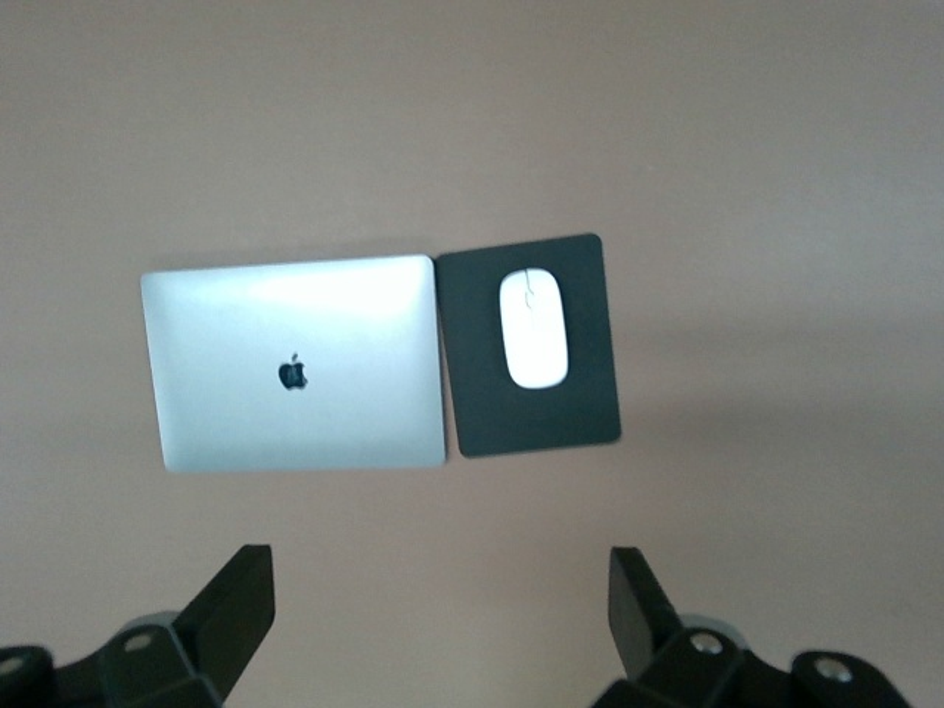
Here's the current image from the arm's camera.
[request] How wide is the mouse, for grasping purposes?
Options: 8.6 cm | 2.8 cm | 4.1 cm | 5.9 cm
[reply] 5.9 cm
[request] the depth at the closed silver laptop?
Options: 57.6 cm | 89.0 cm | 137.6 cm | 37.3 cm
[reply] 57.6 cm
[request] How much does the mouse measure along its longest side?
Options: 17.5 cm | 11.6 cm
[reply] 11.6 cm
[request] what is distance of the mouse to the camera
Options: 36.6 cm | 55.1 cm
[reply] 55.1 cm
